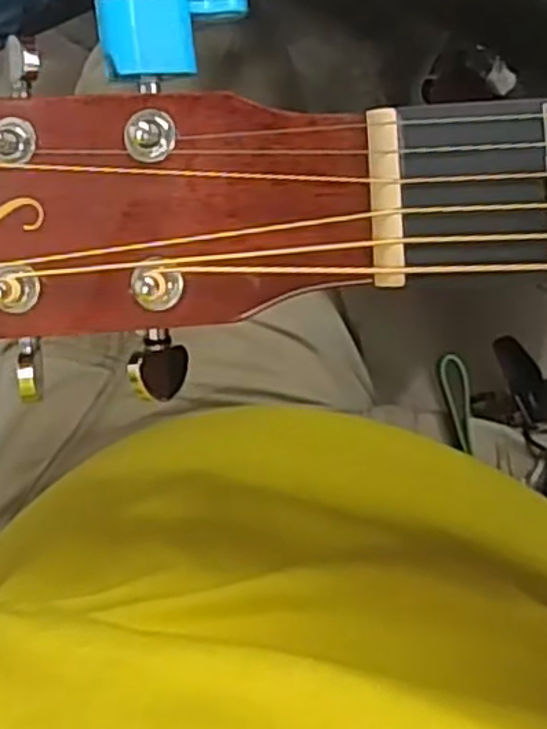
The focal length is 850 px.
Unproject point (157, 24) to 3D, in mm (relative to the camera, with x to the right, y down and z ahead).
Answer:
(-33, -96, 225)

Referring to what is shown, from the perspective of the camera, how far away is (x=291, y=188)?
21.1 cm

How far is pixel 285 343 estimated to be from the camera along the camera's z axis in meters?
0.498

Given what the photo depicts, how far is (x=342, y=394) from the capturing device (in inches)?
20.89

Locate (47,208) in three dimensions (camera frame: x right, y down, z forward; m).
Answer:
(-0.061, -0.042, 0.223)

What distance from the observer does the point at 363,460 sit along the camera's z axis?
0.386 meters

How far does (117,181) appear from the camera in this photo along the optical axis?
0.715ft

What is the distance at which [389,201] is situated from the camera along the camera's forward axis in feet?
0.659

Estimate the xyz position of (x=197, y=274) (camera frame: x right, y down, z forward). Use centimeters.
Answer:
(-2.0, -2.4, 21.9)

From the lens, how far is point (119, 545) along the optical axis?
1.060 feet

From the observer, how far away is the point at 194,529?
0.329m

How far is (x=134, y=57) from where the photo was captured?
0.731 feet
